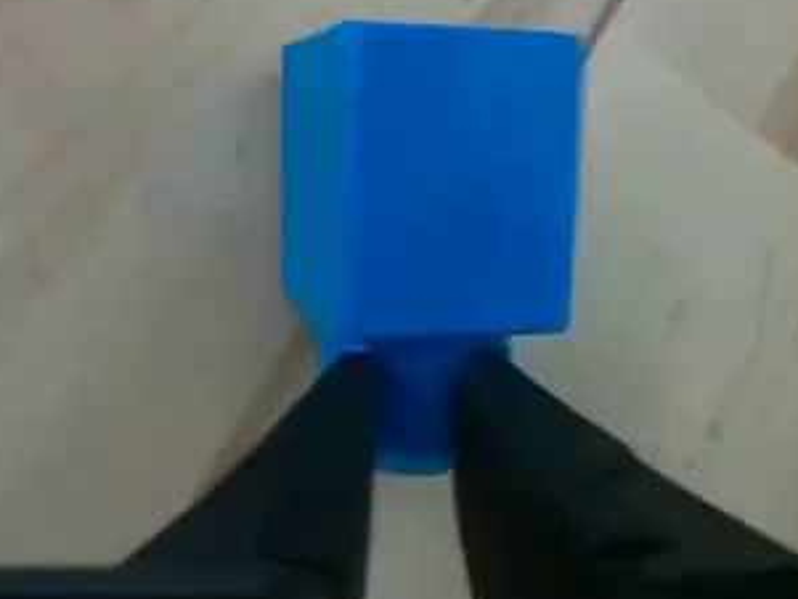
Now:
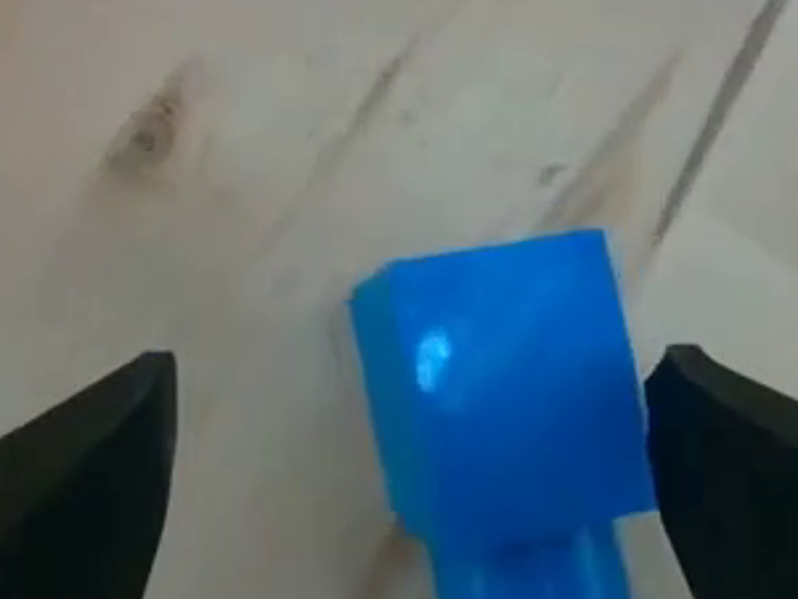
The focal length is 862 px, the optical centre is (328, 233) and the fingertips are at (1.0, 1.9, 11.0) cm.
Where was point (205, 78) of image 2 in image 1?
out of view
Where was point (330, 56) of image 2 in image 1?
out of view
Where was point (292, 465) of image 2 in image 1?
[192, 265]
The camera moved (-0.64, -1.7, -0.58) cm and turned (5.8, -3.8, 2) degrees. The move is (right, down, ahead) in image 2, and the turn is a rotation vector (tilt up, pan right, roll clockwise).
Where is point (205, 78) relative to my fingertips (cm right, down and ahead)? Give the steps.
Same point in image 1: out of view, so can't triangulate
Estimated depth ≈ 14.7 cm
Right of the camera = (x - centre x) × depth / focal length = (205 - 328) × 14.7 / 862 = -2.1 cm
Down from the camera = (y - centre y) × depth / focal length = (78 - 233) × 14.7 / 862 = -2.6 cm
Offset = (right, down, depth) - fingertips = (-2.1, -2.6, 14.7) - (1.0, 1.9, 11.0) = (-3.1, -4.5, 3.7) cm
If I closed now, would that point be between the fingertips? no
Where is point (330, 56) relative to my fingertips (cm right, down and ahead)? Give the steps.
Same point in image 1: out of view, so can't triangulate
Estimated depth ≈ 15.0 cm
Right of the camera = (x - centre x) × depth / focal length = (330 - 328) × 15.0 / 862 = 0.0 cm
Down from the camera = (y - centre y) × depth / focal length = (56 - 233) × 15.0 / 862 = -3.1 cm
Offset = (right, down, depth) - fingertips = (0.0, -3.1, 15.0) - (1.0, 1.9, 11.0) = (-1.0, -5.0, 4.0) cm
If I closed now, would that point be between the fingertips? no
